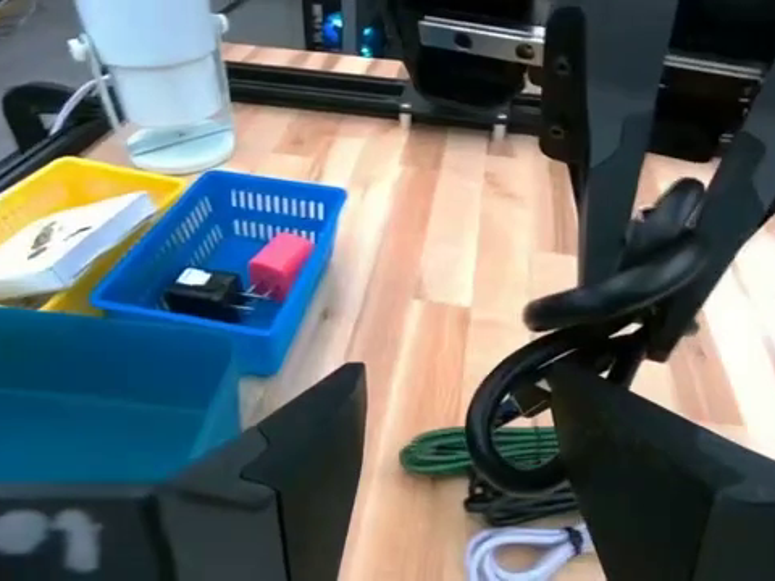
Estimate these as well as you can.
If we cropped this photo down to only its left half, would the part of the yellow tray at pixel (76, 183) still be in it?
Yes.
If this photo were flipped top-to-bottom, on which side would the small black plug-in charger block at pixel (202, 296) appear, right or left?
Left.
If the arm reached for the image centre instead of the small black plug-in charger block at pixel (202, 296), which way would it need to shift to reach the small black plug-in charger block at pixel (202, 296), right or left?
Left.
